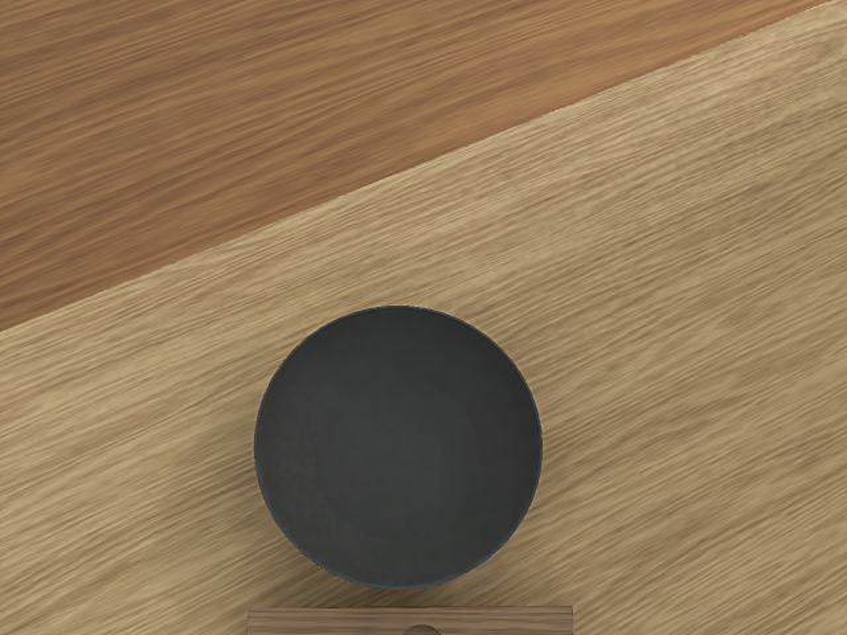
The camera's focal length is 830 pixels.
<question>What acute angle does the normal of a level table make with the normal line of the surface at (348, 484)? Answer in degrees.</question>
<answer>0°</answer>
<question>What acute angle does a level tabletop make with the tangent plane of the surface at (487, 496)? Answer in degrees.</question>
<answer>35°</answer>
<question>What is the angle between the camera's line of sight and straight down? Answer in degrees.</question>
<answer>22°</answer>
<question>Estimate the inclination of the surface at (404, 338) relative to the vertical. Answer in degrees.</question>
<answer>39°</answer>
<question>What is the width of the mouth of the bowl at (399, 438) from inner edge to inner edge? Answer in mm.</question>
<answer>128 mm</answer>
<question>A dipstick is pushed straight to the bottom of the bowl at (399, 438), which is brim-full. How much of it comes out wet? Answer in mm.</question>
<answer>36 mm</answer>
